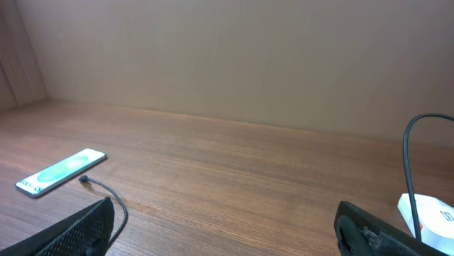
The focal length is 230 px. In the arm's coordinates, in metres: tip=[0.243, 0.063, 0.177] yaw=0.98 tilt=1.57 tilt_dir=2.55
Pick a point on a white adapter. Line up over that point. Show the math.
White adapter: pixel (435, 212)
Where the gripper would land: below the image
Error right in the image ≈ 0.244 m
Error up in the image ≈ 0.131 m
Image right, in the arm's axes = (cos(yaw), sin(yaw)) = (cos(0.98), sin(0.98)) = (0.557, 0.830)
Image up, in the arm's axes = (-sin(yaw), cos(yaw)) = (-0.830, 0.557)
Move = error right · image right + error up · image up = 0.244 · (0.557, 0.830) + 0.131 · (-0.830, 0.557) = (0.027, 0.275) m
Target = tip + move = (0.243, 0.063) + (0.027, 0.275) = (0.270, 0.338) m
Distance to move = √(0.027² + 0.275²) = 0.276 m
Lined up to begin with (within 0.02 m)? 0.276 ≥ 0.02, so no
